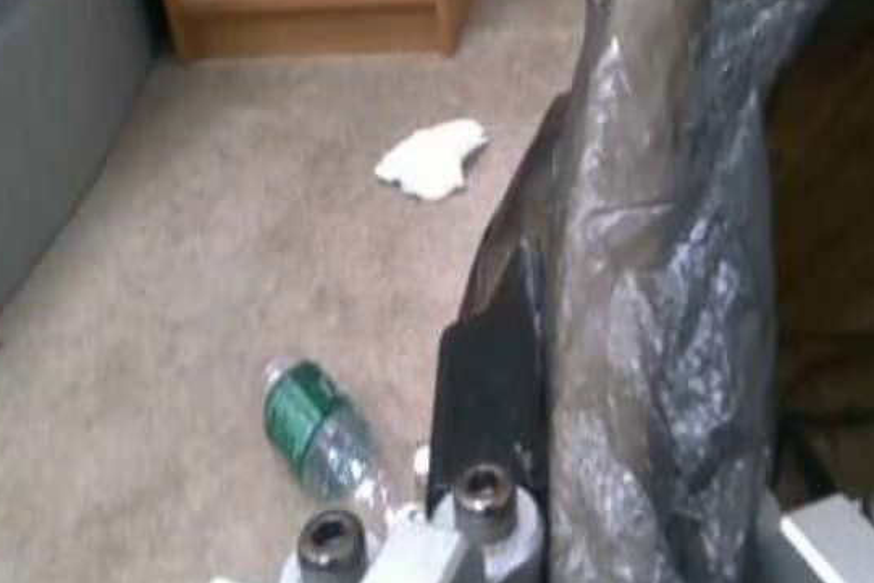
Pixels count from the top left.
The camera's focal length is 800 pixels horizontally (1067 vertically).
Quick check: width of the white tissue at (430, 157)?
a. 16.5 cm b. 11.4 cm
b.
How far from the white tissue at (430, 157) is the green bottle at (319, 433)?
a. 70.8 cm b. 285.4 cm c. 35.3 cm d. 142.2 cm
c.
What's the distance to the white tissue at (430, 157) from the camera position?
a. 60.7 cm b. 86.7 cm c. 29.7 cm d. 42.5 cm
b.
